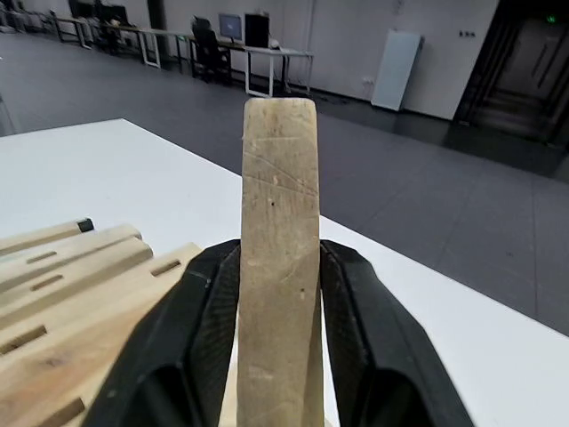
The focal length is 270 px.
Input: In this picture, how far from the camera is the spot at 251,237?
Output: 9.3 centimeters.
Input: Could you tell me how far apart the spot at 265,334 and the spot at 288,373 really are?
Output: Somewhere around 1.4 centimeters.
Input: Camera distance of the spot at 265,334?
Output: 8.7 centimeters from the camera.
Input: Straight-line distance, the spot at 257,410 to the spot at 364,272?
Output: 5.5 centimeters or so.
